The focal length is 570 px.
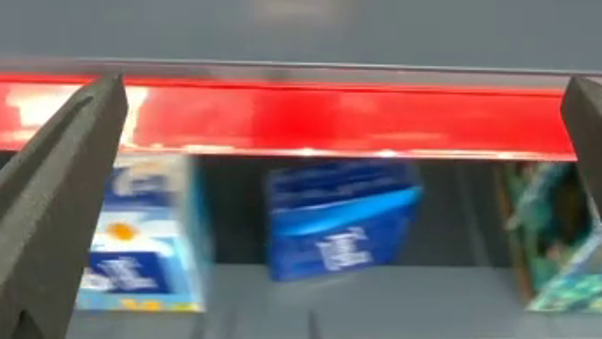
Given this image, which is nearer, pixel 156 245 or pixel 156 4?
pixel 156 4

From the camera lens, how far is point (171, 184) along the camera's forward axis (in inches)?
18.33

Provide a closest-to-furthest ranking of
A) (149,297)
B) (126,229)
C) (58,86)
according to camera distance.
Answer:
(58,86)
(126,229)
(149,297)

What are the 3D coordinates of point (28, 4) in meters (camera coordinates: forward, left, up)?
(0.284, 0.139, 0.084)

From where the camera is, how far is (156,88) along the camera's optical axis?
0.269 m

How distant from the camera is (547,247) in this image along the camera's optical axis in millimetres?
569

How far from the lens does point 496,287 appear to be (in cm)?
63.1

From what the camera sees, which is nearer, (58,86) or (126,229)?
(58,86)

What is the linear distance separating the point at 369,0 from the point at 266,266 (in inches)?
15.72

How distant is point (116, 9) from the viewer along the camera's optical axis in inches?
11.18

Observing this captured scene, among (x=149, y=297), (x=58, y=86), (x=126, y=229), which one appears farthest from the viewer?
(x=149, y=297)

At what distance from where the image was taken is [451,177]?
2.317ft

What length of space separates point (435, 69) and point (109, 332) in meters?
0.462

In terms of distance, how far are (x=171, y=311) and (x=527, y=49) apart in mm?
453

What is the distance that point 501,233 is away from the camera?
0.669 meters

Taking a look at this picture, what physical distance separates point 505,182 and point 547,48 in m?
0.414

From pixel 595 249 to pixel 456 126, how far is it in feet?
0.934

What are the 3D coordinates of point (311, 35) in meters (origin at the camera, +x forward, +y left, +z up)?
(0.281, -0.005, 0.067)

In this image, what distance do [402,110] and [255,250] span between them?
0.399 meters

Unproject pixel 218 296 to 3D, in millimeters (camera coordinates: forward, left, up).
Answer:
(618, 87, -132)

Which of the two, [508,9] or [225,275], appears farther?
[225,275]

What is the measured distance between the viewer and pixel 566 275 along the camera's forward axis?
542 millimetres

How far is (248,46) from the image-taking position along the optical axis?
275 mm
